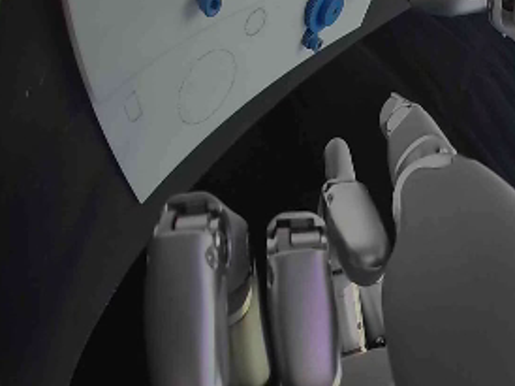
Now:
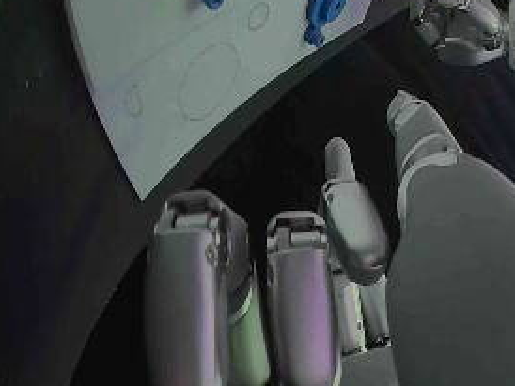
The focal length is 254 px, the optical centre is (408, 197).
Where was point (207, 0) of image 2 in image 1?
[205, 8]
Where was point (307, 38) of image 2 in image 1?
[305, 42]
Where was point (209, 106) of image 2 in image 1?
[207, 110]
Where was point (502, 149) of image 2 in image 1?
[501, 152]
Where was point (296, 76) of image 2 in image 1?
[294, 80]
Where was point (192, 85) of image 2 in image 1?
[191, 90]
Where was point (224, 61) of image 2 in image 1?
[222, 66]
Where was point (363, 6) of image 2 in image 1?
[361, 10]
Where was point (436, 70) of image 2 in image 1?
[436, 73]
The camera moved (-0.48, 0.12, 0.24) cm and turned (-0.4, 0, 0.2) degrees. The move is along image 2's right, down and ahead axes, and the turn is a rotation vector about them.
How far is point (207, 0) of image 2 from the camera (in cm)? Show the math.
Match in image 1: (205, 8)
Lens distortion: too large to triangulate
Depth by eye ≈ 10.0 cm
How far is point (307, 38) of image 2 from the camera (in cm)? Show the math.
Match in image 1: (305, 42)
Lens distortion: too large to triangulate
Depth by eye ≈ 27.1 cm
